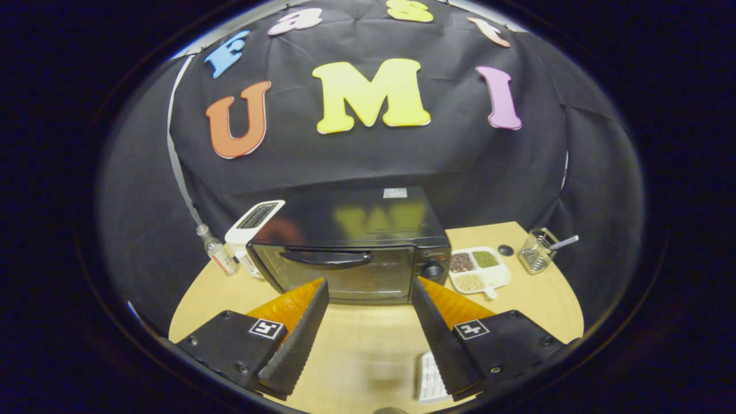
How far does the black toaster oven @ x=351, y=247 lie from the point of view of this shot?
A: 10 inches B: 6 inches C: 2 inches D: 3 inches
A: 10 inches
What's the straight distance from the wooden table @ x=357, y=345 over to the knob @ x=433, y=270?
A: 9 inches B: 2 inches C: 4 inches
A: 9 inches
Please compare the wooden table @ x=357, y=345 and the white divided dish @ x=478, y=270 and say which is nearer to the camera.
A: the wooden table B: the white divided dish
A: the wooden table
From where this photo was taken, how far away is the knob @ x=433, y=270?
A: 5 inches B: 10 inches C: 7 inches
B: 10 inches
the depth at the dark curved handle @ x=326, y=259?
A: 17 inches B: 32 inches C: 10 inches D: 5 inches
C: 10 inches
